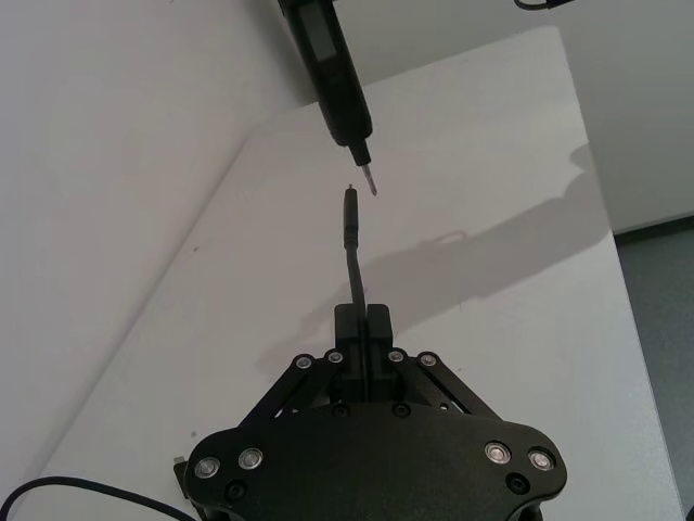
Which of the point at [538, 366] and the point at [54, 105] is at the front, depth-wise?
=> The point at [538, 366] is nearer.
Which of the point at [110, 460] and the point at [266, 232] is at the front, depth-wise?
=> The point at [110, 460] is nearer.
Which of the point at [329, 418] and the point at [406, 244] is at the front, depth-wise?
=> The point at [329, 418] is nearer.
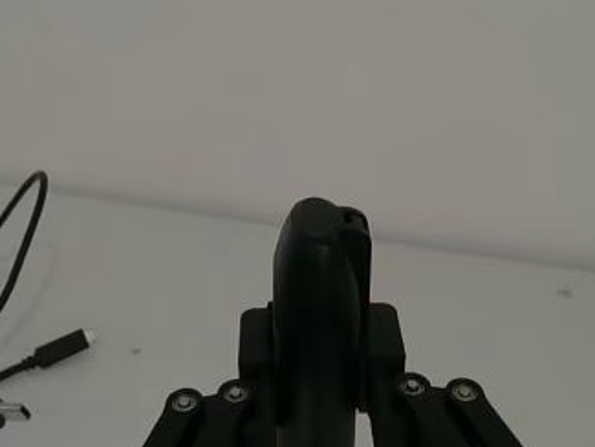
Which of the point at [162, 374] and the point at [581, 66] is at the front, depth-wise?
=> The point at [162, 374] is nearer.
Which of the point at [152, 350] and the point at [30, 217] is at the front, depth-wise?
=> The point at [152, 350] is nearer.
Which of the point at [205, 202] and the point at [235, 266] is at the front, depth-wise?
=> The point at [235, 266] is nearer.
